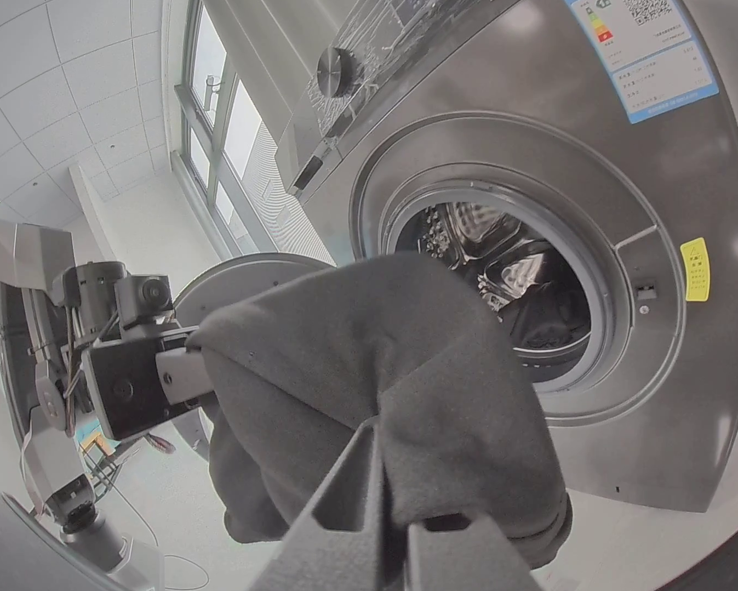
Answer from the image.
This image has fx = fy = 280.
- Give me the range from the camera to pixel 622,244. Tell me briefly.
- 17.6 centimeters.
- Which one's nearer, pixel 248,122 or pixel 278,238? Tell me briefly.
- Pixel 248,122 is closest.
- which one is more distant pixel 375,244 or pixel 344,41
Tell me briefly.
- Farther: pixel 375,244
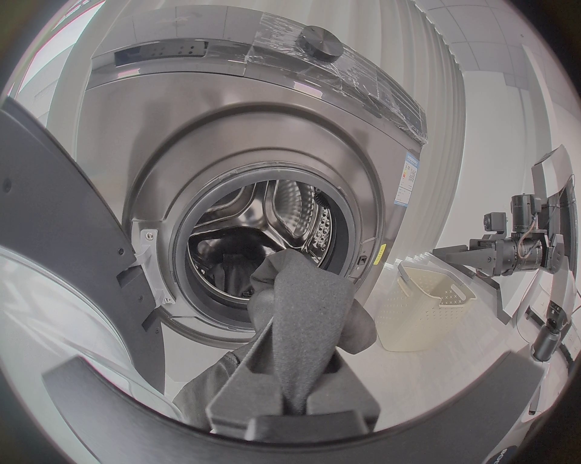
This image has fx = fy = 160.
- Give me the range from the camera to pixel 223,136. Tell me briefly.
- 14.9 centimeters.
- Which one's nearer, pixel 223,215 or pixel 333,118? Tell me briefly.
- Pixel 333,118 is closest.
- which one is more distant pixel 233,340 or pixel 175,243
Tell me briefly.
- Farther: pixel 233,340
